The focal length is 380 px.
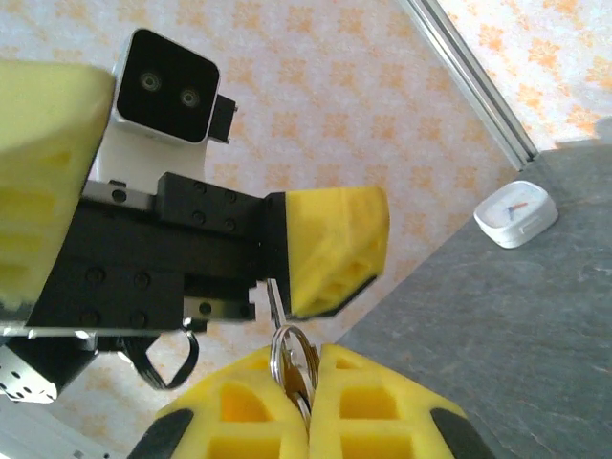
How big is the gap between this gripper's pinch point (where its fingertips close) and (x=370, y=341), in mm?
517

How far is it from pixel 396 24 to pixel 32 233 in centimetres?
74.7

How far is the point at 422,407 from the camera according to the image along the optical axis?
0.064m

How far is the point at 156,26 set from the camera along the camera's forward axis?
0.627 metres

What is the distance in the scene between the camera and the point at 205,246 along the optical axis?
16.4 centimetres

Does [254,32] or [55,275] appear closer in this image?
[55,275]

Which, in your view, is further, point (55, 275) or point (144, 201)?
point (144, 201)

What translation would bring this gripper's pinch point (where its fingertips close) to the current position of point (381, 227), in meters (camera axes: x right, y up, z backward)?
(0.025, 0.035, -0.039)

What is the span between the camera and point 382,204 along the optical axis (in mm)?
135

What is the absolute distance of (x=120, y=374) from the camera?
68.0cm

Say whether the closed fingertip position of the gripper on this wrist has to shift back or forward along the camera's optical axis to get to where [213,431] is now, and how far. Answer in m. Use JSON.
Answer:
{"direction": "back", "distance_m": 0.035}

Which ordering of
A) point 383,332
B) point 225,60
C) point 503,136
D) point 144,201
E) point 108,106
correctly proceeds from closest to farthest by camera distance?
1. point 108,106
2. point 144,201
3. point 383,332
4. point 225,60
5. point 503,136

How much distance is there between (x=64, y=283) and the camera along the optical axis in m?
0.123

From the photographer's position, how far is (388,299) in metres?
0.645

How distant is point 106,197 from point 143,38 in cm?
7.1

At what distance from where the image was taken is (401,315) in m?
0.581

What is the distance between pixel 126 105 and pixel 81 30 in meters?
0.605

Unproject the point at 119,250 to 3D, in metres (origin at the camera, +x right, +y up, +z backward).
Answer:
(-0.071, -0.009, -0.139)

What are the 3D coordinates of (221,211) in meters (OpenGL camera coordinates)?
(-0.041, 0.007, -0.171)

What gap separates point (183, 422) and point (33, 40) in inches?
30.22

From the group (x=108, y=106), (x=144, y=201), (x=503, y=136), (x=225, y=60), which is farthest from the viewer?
(x=503, y=136)

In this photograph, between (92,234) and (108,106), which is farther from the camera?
(92,234)

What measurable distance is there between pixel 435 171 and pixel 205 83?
63.3 cm

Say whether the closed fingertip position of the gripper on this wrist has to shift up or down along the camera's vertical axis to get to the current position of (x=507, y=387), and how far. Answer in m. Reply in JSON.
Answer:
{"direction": "down", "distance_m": 0.120}

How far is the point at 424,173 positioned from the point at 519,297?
35.2 cm

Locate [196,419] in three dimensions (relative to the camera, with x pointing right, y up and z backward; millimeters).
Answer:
(-19, -32, -61)

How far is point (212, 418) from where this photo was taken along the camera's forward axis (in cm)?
6.1
